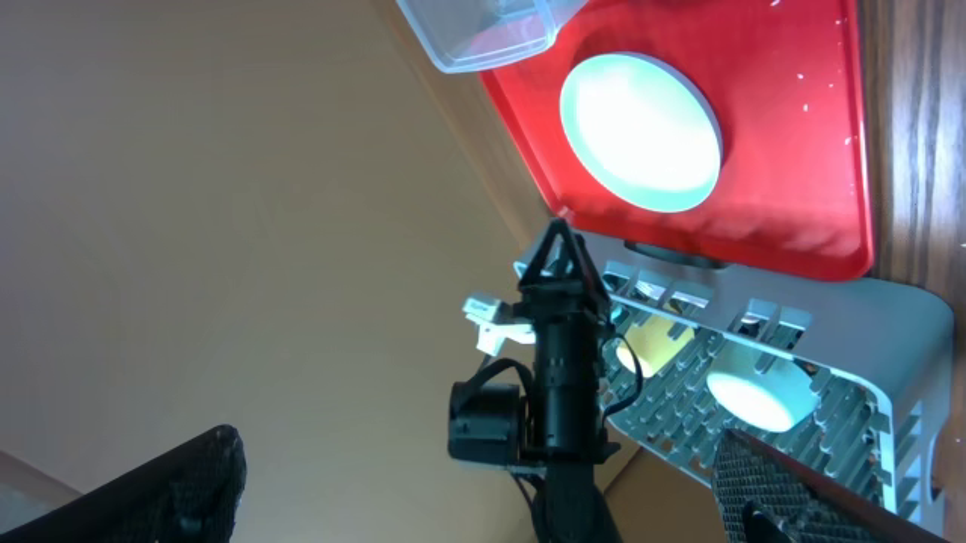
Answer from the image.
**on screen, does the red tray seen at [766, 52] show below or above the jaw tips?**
Above.

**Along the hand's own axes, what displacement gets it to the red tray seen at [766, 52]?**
Right: 0.211m, up: 0.069m, forward: 0.325m.

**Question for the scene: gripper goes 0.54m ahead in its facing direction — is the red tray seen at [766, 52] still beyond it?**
No.

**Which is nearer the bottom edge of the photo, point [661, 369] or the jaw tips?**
The jaw tips.

